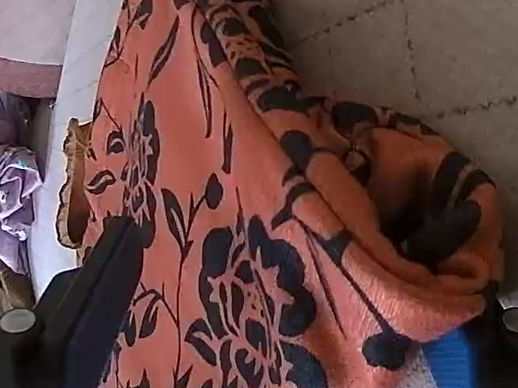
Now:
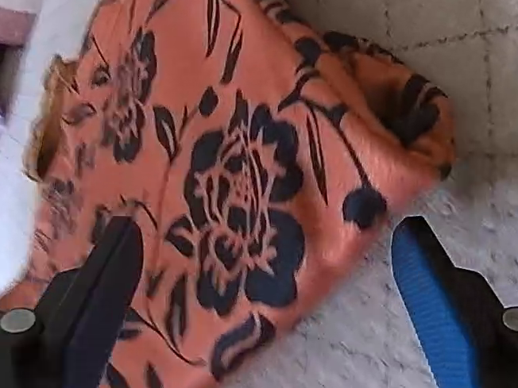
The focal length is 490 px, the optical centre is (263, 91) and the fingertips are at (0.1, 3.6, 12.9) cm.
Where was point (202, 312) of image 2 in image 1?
out of view
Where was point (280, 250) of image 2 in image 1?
[299, 384]
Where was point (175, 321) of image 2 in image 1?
out of view
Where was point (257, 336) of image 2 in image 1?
out of view
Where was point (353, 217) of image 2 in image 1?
[377, 360]
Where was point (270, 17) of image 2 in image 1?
[252, 102]
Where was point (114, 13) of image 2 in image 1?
[119, 75]
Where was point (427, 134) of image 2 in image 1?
[466, 246]
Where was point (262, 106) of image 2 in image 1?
[255, 218]
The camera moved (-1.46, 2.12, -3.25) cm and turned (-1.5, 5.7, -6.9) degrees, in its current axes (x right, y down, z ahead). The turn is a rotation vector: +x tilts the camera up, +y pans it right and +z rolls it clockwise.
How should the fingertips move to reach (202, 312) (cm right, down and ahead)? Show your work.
In image 1: out of view, so can't triangulate
Depth ≈ 16.4 cm
Right of the camera ≈ -2.2 cm
Down from the camera ≈ 8.0 cm
Offset = (right, down, depth) − fingertips = (-2.2, 8.0, 16.4) − (0.1, 3.6, 12.9) = (-2.3, 4.4, 3.5) cm
If I closed now, would that point be between the fingertips? no
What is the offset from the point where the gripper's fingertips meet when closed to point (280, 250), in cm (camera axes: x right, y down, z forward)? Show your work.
In image 1: (299, 384)
Lens distortion: too large to triangulate
Depth ≈ 13.5 cm
Right of the camera ≈ 0.5 cm
Down from the camera ≈ 4.6 cm
Offset = (right, down, depth) − fingertips = (0.5, 4.6, 13.5) − (0.1, 3.6, 12.9) = (0.4, 1.0, 0.6) cm
If I closed now, would that point be between the fingertips? maybe
